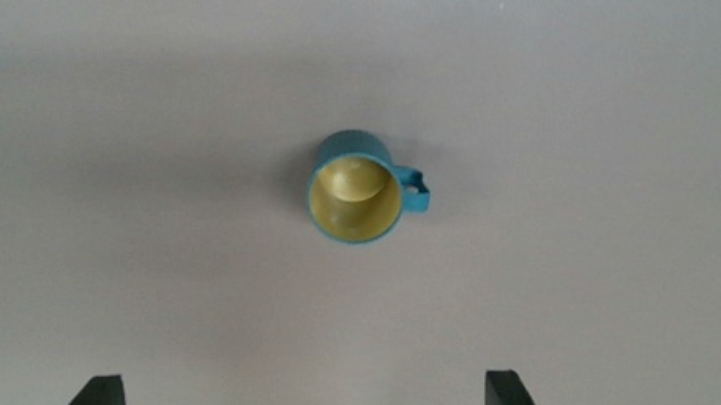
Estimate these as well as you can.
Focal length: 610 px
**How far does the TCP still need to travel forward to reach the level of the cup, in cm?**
43.3

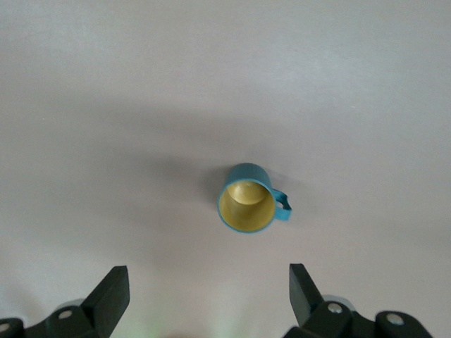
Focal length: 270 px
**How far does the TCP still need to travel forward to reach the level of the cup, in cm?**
28.1

